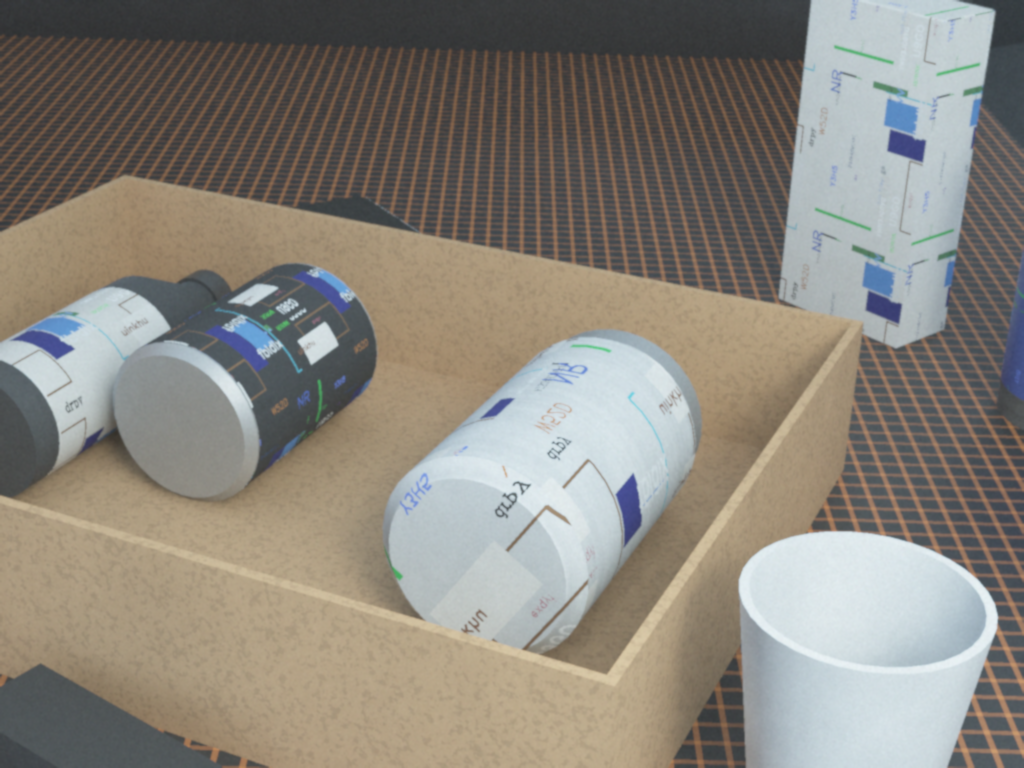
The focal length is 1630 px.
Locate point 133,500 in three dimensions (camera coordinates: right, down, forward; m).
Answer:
(-0.164, 0.050, 0.707)

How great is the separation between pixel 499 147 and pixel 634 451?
0.589 meters

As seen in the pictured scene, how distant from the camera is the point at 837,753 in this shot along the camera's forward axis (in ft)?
1.565

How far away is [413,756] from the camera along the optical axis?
525 millimetres

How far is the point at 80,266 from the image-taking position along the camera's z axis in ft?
2.776

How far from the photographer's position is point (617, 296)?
0.768 m

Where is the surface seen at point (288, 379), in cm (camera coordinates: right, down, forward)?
(-9.6, -0.2, 69.8)

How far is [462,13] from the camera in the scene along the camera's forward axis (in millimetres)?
1404

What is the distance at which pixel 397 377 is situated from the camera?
32.44 inches

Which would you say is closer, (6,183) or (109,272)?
(109,272)

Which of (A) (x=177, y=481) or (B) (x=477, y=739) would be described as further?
(A) (x=177, y=481)

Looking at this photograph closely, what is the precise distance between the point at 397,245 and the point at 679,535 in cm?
21.8

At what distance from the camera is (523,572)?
22.90 inches

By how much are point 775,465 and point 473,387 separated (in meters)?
0.233

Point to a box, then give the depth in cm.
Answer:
[883,161], 85.3 cm

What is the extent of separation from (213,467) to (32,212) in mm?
407

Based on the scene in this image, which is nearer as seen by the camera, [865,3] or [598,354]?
[598,354]

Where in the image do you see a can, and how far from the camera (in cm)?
(244, 381), 67.6 cm

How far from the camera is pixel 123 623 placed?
0.559 metres
